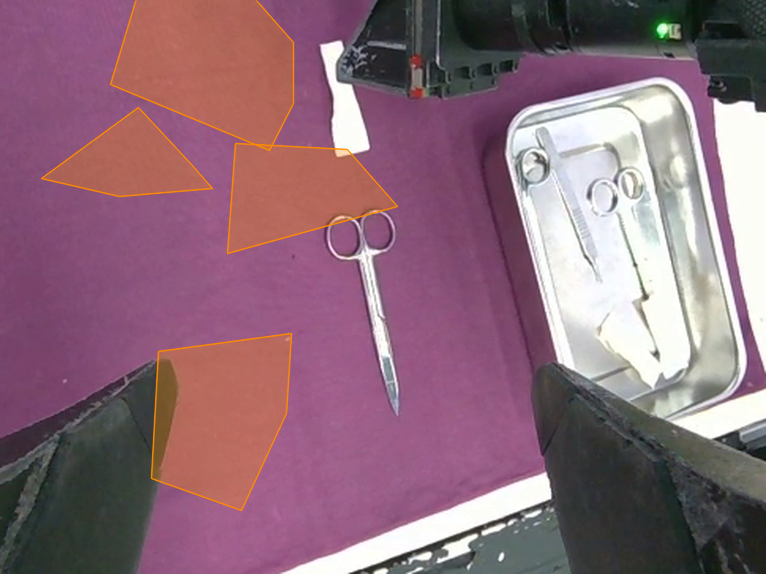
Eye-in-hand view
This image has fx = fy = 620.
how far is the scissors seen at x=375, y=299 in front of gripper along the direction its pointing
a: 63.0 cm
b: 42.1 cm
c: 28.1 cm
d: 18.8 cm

d: 18.8 cm

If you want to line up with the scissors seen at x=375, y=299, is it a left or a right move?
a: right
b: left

a: right

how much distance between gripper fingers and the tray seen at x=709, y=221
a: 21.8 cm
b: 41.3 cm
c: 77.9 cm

b: 41.3 cm

